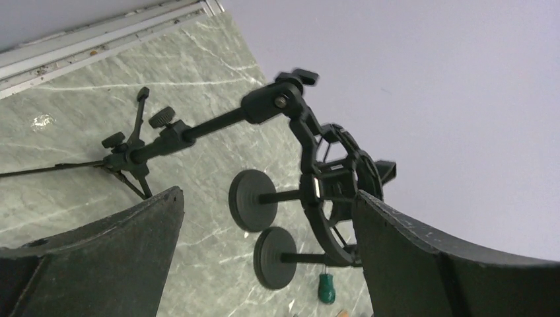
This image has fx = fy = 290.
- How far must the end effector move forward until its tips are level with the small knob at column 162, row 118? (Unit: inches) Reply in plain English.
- 3.6 in along the approach axis.
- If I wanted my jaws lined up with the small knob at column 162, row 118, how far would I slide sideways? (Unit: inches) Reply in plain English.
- 3.6 in left, approximately.
